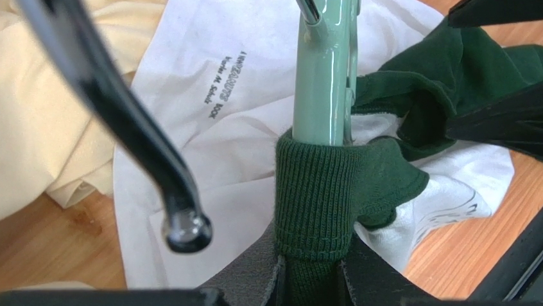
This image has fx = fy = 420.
depth order point (x=336, y=122) vs point (x=181, y=118) - farther:
point (x=181, y=118)
depth to point (x=321, y=135) (millimeters):
102
viewer distance to point (x=38, y=112) (millimeters):
311
point (x=506, y=202) or point (x=339, y=224) in front:
point (x=339, y=224)
point (x=6, y=272) distance from lens (millimeters):
345
point (x=339, y=224) → point (x=506, y=202) length (millimeters):
373
